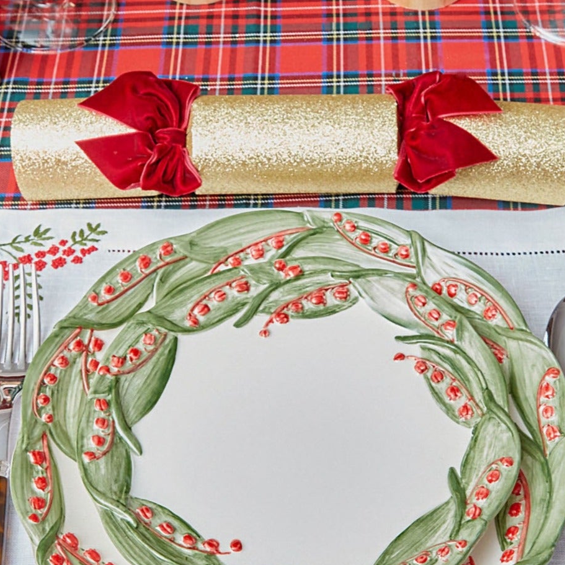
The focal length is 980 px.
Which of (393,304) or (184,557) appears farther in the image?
(393,304)

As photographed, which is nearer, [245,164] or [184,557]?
[184,557]

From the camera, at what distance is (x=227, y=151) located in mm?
778

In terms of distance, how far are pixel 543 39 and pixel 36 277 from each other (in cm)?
51

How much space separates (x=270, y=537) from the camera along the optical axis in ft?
1.90

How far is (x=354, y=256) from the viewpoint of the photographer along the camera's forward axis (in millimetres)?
694

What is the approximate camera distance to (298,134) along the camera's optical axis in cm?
78

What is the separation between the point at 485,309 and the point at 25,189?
38cm

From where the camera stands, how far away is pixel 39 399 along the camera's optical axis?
2.04ft

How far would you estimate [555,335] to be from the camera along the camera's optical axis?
670 mm

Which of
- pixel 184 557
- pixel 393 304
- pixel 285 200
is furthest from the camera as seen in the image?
pixel 285 200

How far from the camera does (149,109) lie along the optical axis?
782mm

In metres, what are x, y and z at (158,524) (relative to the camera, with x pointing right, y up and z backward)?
(-0.07, -0.14, -0.58)

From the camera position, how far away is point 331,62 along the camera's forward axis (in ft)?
2.99

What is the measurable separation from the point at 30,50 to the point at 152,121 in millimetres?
217

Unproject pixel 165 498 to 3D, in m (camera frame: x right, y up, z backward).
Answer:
(-0.07, -0.13, -0.60)

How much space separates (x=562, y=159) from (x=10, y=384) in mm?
445

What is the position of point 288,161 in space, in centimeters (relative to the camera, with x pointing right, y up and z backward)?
(0, 10, -78)

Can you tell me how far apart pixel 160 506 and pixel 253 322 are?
0.14 metres

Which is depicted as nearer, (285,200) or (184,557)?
(184,557)

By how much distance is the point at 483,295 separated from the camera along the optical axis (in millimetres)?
662

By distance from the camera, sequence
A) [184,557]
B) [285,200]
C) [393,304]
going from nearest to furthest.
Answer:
[184,557], [393,304], [285,200]

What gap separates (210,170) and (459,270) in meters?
0.22
